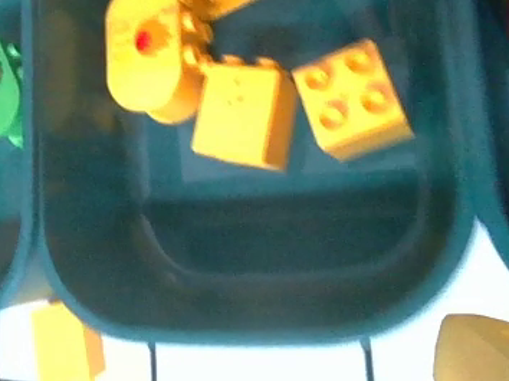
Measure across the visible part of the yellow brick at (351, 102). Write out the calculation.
True size: about 3.1 cm
Edge pixels: (310, 119), (393, 86)
Size in pixels = sqrt((393 - 310)^2 + (119 - 86)^2) = 89 px
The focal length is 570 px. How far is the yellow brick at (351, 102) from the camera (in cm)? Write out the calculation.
Depth = focal length * true size / size in pixels = 570 * 3.1 / 89 = 19.9 cm
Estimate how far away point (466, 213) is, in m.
0.16
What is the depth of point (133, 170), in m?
0.28
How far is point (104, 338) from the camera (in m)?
0.28
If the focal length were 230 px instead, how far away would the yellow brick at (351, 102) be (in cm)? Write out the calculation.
Depth = focal length * true size / size in pixels = 230 * 3.1 / 89 = 8.0 cm
